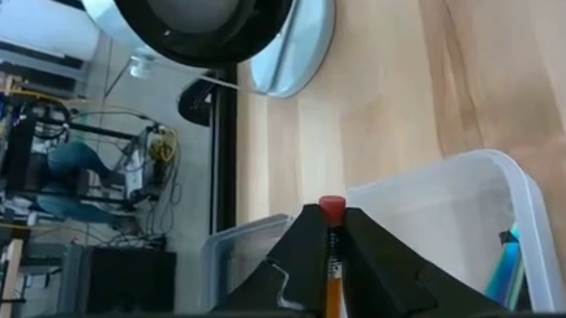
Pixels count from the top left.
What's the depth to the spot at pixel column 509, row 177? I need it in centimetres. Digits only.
15.2
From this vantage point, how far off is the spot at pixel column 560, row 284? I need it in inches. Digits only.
6.0
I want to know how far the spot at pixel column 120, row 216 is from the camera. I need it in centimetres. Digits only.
286.3
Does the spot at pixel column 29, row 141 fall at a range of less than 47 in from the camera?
no
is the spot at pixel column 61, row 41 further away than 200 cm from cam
yes
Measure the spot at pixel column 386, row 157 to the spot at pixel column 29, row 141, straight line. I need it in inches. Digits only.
109.5
